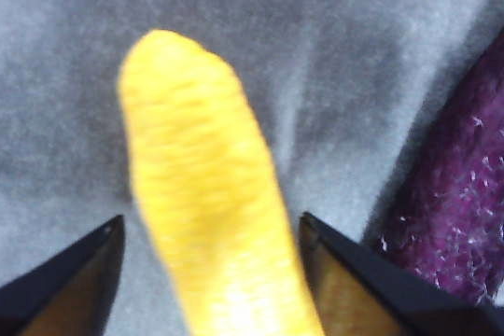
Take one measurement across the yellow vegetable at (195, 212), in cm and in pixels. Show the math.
Physical size ≈ 4.0 cm
Edge pixels: (146, 227), (279, 187)
Size in pixels = √((279 − 146)² + (227 − 187)²) = 139 px
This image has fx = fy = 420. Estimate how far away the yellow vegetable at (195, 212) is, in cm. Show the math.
Depth = focal length × physical size ÷ size in pixels = 420 × 4.0 ÷ 139 = 12.1 cm
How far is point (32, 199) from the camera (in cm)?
14.6
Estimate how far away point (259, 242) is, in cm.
11.6
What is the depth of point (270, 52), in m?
0.15
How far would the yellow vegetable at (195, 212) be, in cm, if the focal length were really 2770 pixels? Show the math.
Depth = focal length × physical size ÷ size in pixels = 2770 × 4.0 ÷ 139 = 79.7 cm
